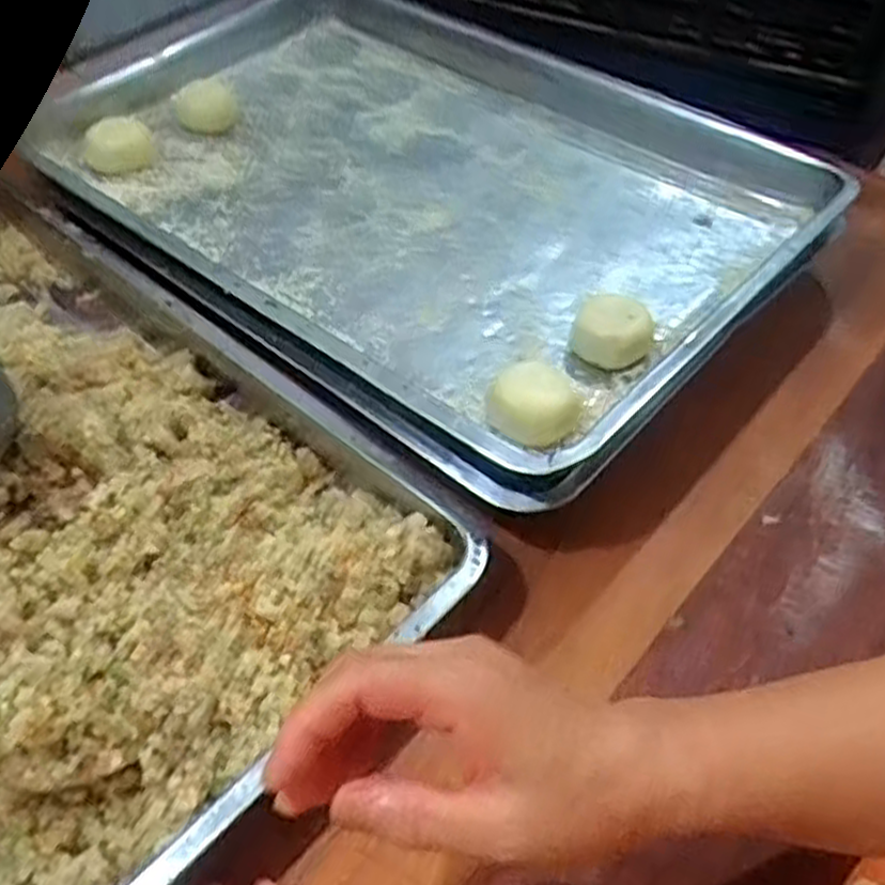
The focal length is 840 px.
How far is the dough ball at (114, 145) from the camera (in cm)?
72.5
